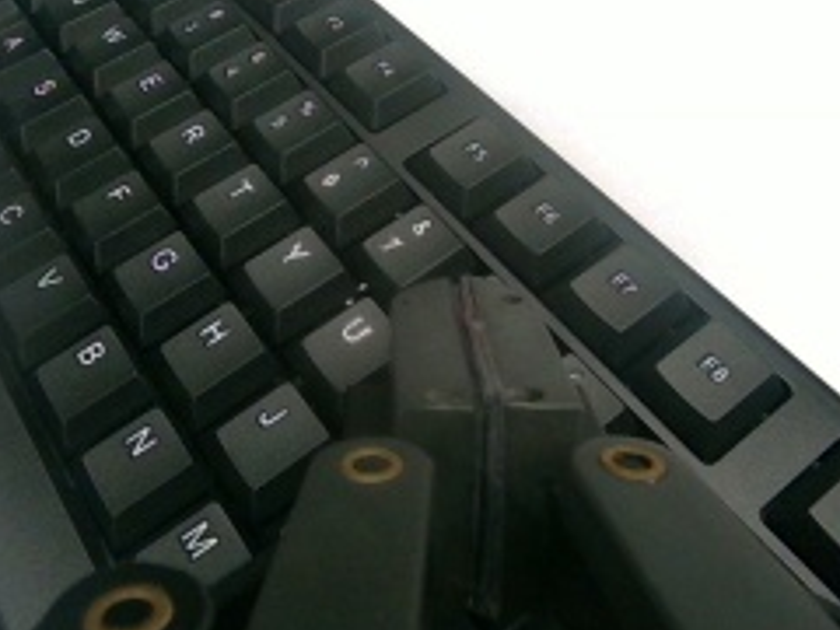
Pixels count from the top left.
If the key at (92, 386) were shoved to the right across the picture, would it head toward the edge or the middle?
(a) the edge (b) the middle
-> (b)
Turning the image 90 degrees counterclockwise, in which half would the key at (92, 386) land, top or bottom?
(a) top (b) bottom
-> (b)
